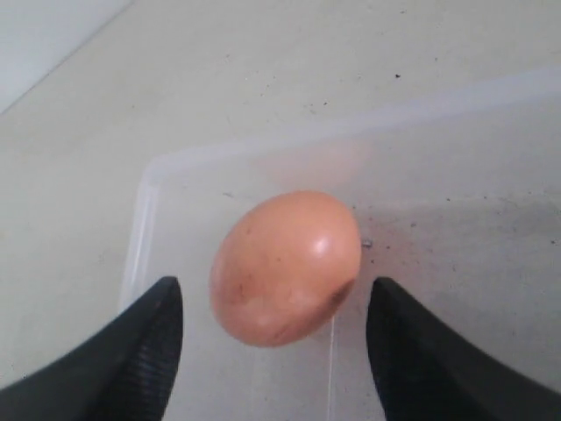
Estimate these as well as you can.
From the image, the width of the brown egg is estimated at 1.6 in.
